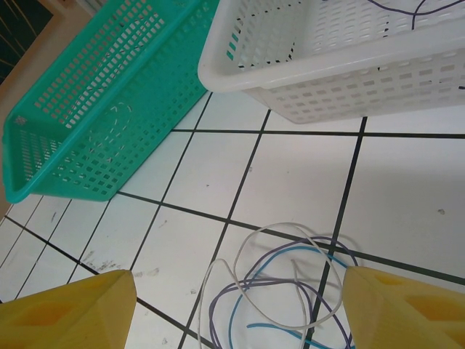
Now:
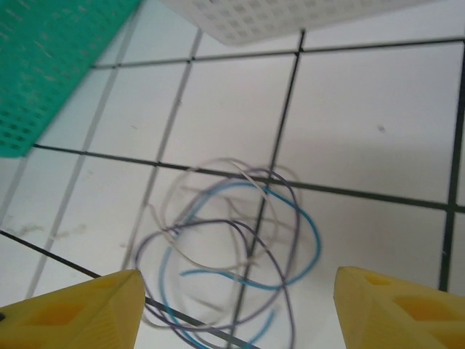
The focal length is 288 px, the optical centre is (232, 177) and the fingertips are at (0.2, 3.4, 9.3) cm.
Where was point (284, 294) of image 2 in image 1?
out of view
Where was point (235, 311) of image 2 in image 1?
out of view
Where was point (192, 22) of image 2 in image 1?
[263, 102]
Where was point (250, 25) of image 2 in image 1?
[316, 108]
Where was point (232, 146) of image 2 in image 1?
[298, 212]
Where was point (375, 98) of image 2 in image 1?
[435, 182]
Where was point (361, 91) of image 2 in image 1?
[421, 174]
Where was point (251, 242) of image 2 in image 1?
[314, 303]
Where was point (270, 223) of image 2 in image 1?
[334, 288]
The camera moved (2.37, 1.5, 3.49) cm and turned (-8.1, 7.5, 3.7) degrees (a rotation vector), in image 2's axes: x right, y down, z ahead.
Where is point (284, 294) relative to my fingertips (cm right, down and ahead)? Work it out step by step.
In image 1: out of view, so can't triangulate
Depth ≈ 16.6 cm
Right of the camera = (x - centre x) · depth / focal length = (284 - 232) · 16.6 / 288 = 3.0 cm
Down from the camera = (y - centre y) · depth / focal length = (294 - 177) · 16.6 / 288 = 6.7 cm
From the fingertips = (right, down, depth) - fingertips = (3.0, 6.7, 16.6) - (0.2, 3.4, 9.3) = (2.8, 3.3, 7.3) cm
Between the fingers? no
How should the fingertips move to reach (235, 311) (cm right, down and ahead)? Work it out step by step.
In image 1: out of view, so can't triangulate
Depth ≈ 17.5 cm
Right of the camera = (x - centre x) · depth / focal length = (235 - 232) · 17.5 / 288 = 0.2 cm
Down from the camera = (y - centre y) · depth / focal length = (311 - 177) · 17.5 / 288 = 8.1 cm
From the fingertips = (right, down, depth) - fingertips = (0.2, 8.1, 17.5) - (0.2, 3.4, 9.3) = (0.0, 4.7, 8.2) cm
Between the fingers? no
